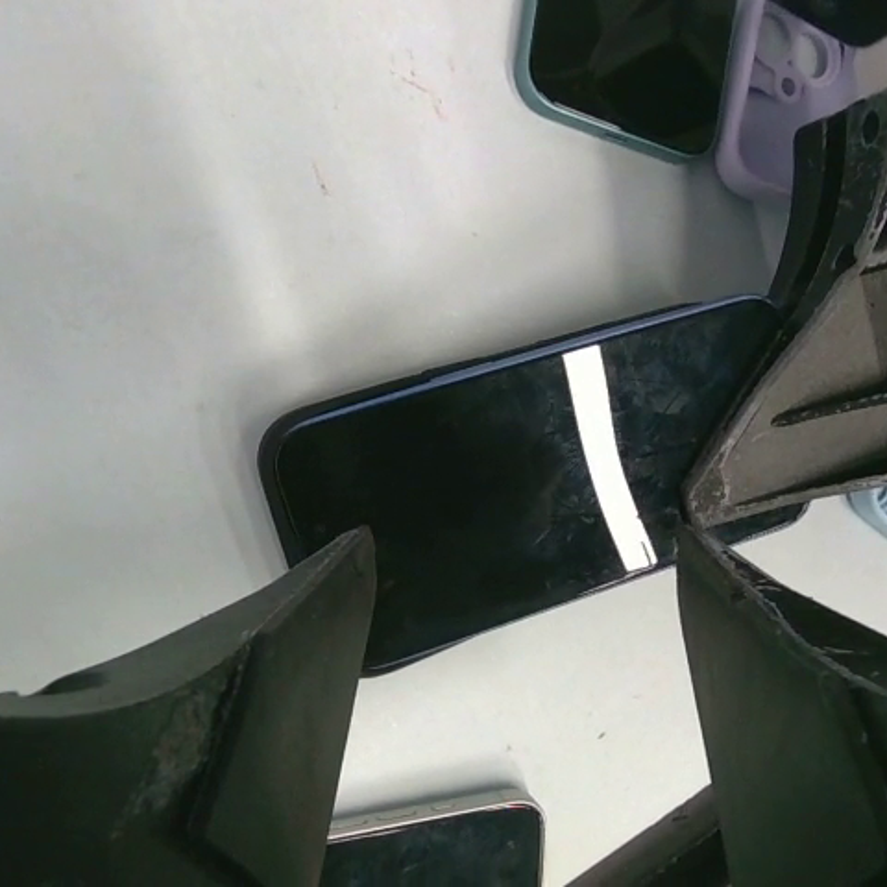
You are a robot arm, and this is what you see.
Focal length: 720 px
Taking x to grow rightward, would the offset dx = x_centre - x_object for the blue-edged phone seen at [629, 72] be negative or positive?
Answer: Negative.
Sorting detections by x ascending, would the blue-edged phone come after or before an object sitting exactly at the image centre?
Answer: After.
